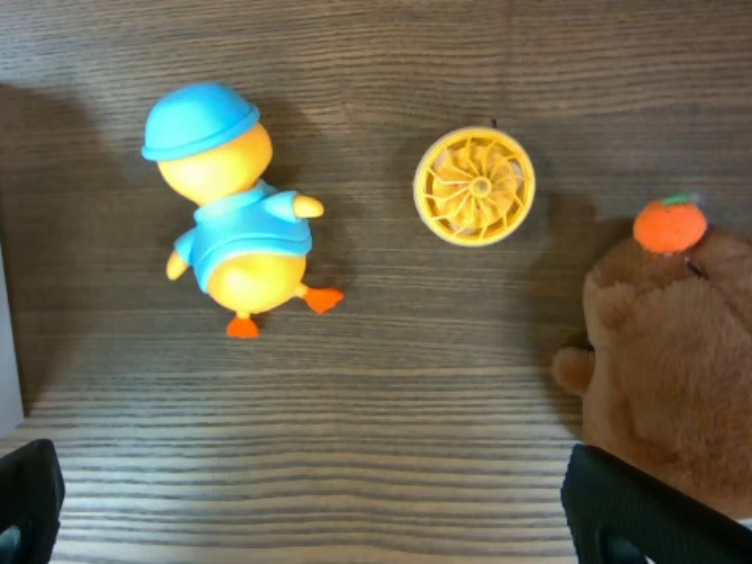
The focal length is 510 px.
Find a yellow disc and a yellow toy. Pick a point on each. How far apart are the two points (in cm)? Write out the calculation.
Yellow disc: at (475, 182), depth ≈ 21.9 cm
Yellow toy: at (246, 245), depth ≈ 21.2 cm
Difference in the image plane ≈ 10.1 cm
Depth difference = 21.9 - 21.2 = 0.7 cm
Distance = √(difference in the image plane² + depth difference²) = √(10.1² + 0.7²) = 10.1 cm
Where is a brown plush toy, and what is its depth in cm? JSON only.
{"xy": [694, 383], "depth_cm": 17.6}
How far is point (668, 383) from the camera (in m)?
0.183
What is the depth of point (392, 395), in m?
0.264
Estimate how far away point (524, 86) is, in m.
0.235
